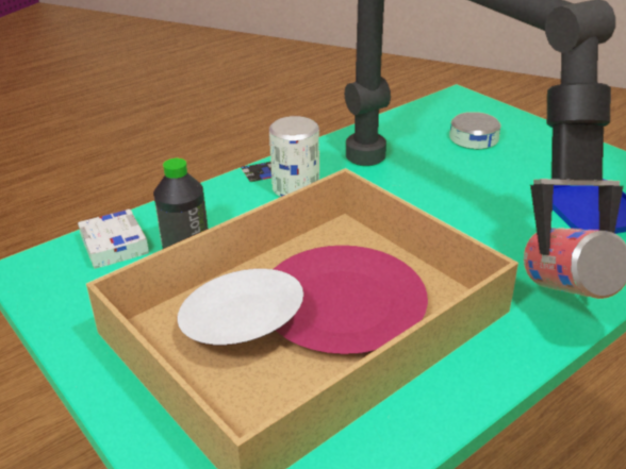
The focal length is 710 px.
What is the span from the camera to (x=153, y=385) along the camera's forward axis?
758 mm

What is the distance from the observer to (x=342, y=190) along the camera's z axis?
1.033 m

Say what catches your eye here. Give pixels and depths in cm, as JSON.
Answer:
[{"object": "plate", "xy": [351, 299], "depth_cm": 89.1}, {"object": "bottle", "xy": [179, 204], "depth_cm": 92.0}, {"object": "can", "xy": [294, 153], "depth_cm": 104.7}]

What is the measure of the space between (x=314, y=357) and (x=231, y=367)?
0.309ft

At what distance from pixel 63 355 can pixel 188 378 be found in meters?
0.157

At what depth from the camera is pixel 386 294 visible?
0.899 metres

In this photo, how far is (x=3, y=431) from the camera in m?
1.806

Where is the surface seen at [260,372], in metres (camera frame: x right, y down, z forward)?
(-0.059, 0.154, 0.797)

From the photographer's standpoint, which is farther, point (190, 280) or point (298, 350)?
point (190, 280)

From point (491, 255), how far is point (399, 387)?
0.201 m

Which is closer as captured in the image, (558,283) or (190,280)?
(558,283)

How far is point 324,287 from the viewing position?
0.911 m

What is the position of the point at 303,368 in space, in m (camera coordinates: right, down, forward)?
(-0.010, 0.150, 0.801)

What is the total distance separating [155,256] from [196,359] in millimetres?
136

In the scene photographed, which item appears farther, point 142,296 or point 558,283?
point 142,296

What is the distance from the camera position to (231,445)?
638mm

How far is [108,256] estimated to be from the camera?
96.1 cm

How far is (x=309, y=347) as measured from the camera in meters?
0.808
